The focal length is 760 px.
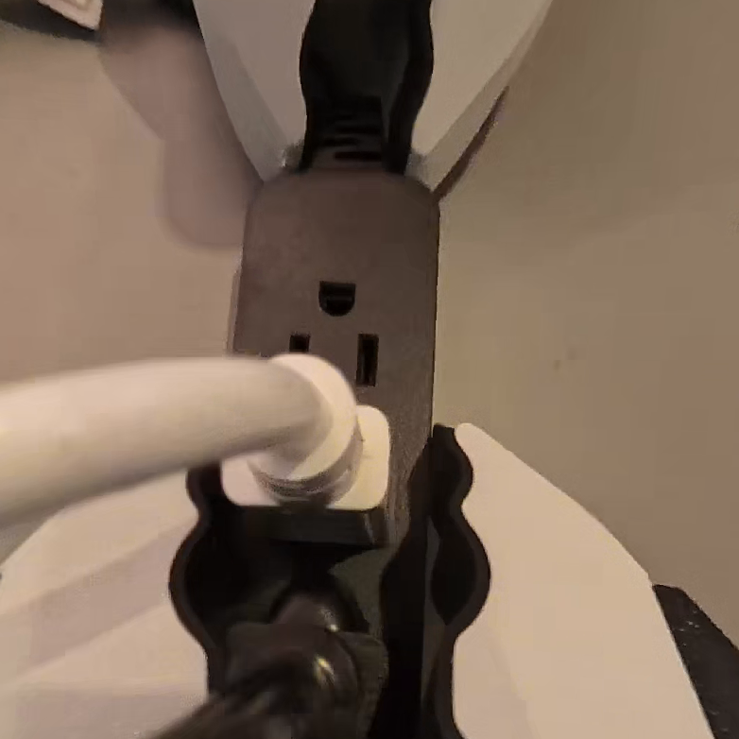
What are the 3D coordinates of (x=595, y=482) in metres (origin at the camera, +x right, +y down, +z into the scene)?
(0.049, 0.027, 0.169)

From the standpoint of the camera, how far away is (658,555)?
0.541ft

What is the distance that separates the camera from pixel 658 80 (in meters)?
0.209

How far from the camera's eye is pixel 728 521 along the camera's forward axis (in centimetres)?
17.0

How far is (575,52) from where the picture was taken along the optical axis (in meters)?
0.209

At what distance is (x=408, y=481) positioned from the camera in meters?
0.137

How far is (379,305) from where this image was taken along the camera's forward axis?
0.485ft

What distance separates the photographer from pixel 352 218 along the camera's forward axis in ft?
0.507

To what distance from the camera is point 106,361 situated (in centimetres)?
16.5

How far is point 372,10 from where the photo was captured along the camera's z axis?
206 mm
